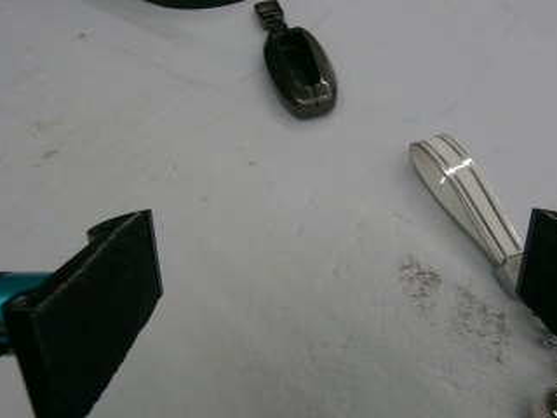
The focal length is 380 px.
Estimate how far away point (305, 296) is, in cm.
16.3
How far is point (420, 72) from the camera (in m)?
0.255
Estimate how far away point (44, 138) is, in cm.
23.8
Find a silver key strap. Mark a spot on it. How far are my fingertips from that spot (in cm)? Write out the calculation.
Where the fingertips would meet: at (327, 230), depth ≈ 11.2 cm
Silver key strap: at (465, 192), depth ≈ 17.5 cm
Forward = object depth - fingertip depth = 17.5 - 11.2 = 6.3 cm
Right of the fingertips ≈ 6.9 cm
Down from the fingertips ≈ -1.4 cm
Total distance = √(forward² + right² + down²) = √(6.3² + 6.9² + (-1.4)²) = 9.4 cm
